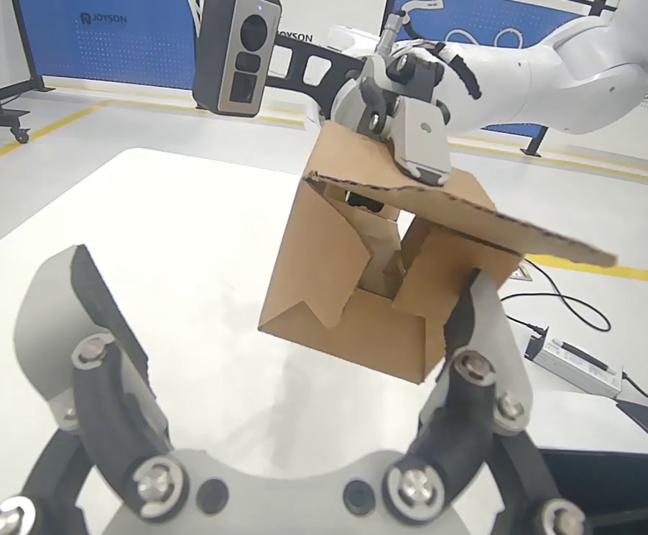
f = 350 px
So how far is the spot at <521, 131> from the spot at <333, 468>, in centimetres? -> Best guess: 363 cm.
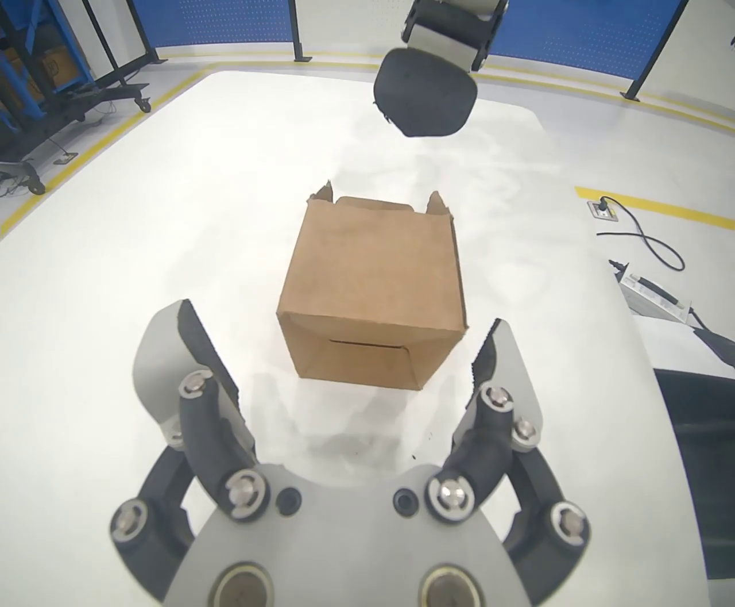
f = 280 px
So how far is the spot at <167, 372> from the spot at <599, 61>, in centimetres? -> Best guess: 366 cm.
